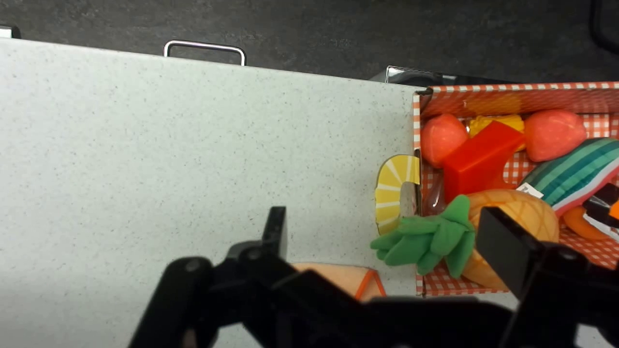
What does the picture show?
A black gripper is over a pale speckled surface, beside a red-and-white checked box of colourful toy food, including a plush pineapple.
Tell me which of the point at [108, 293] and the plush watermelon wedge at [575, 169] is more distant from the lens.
Of the point at [108, 293] and the plush watermelon wedge at [575, 169], the more distant from the viewpoint is the point at [108, 293].
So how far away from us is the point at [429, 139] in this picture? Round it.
The point at [429, 139] lies at roughly 34 centimeters from the camera.
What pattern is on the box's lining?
It has a red-and-white checked pattern.
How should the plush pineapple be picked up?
Gently, around its soft body.
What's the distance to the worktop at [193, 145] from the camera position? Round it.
The camera is separated from the worktop at [193, 145] by 38 centimeters.
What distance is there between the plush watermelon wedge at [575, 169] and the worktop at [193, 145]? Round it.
The real-world distance between the plush watermelon wedge at [575, 169] and the worktop at [193, 145] is approximately 38 centimeters.
